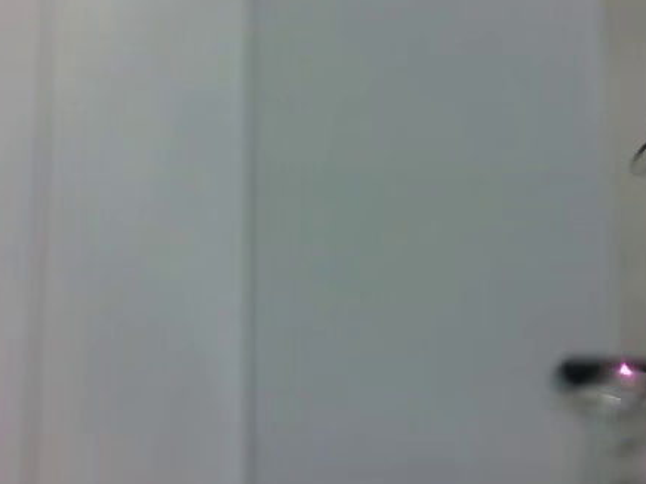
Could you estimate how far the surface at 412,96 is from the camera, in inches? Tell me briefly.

From where the picture was taken, the surface at 412,96 is about 39.4 inches away.

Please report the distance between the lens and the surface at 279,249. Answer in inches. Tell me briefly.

The estimated depth of the surface at 279,249 from the camera is 39.8 inches.

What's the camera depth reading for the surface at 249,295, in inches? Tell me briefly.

The estimated depth of the surface at 249,295 from the camera is 39.1 inches.

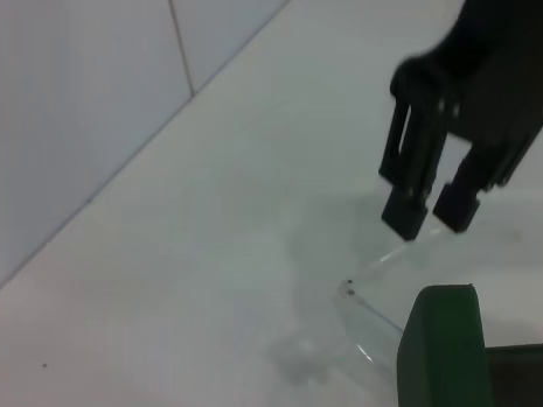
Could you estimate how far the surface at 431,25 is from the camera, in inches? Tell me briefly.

From where the picture was taken, the surface at 431,25 is about 26.5 inches away.

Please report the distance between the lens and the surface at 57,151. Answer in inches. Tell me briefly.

The estimated depth of the surface at 57,151 from the camera is 19.6 inches.

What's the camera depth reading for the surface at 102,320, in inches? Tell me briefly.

The estimated depth of the surface at 102,320 from the camera is 18.0 inches.

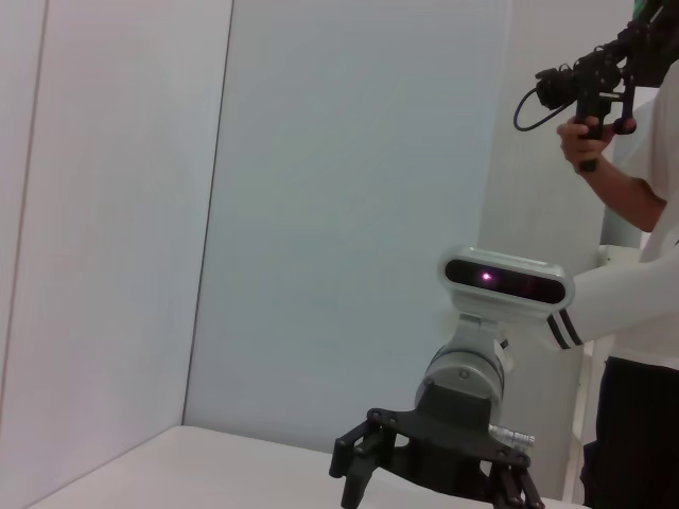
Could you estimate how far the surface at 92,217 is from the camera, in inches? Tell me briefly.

From where the picture was taken, the surface at 92,217 is about 26.2 inches away.

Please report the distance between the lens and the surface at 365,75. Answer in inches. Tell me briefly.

The estimated depth of the surface at 365,75 from the camera is 35.9 inches.

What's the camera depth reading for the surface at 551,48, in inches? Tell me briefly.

The estimated depth of the surface at 551,48 from the camera is 74.6 inches.

